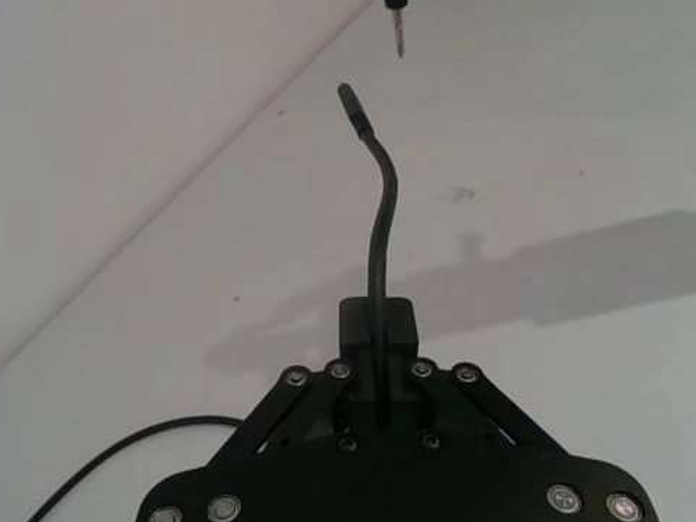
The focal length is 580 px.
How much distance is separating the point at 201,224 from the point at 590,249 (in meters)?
0.326

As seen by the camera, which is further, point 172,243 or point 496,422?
point 172,243

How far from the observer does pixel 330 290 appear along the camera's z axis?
1.293ft

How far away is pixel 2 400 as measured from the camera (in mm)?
432

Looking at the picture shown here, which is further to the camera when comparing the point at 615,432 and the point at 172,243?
the point at 172,243

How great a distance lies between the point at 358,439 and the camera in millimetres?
113

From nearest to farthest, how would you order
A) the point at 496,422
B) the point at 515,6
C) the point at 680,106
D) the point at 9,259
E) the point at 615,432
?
the point at 496,422
the point at 615,432
the point at 680,106
the point at 9,259
the point at 515,6

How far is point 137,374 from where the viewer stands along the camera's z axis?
0.400 meters

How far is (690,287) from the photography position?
29.8cm

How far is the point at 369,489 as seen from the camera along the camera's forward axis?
102mm

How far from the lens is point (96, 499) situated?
0.334 m

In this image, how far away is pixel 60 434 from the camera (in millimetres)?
384

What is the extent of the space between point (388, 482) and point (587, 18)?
1.842 feet

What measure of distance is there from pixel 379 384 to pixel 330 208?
327mm

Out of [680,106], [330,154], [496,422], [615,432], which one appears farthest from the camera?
[330,154]

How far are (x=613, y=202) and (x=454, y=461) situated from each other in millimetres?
304

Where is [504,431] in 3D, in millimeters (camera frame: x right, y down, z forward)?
(36, 39, 129)

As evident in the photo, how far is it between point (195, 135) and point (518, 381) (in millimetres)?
422

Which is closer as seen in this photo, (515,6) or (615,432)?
(615,432)

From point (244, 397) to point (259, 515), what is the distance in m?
0.260

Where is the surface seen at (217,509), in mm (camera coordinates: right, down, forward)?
(-23, 44, 99)

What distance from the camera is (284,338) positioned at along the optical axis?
376mm

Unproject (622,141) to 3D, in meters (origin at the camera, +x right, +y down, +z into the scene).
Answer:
(0.193, -0.083, 0.399)
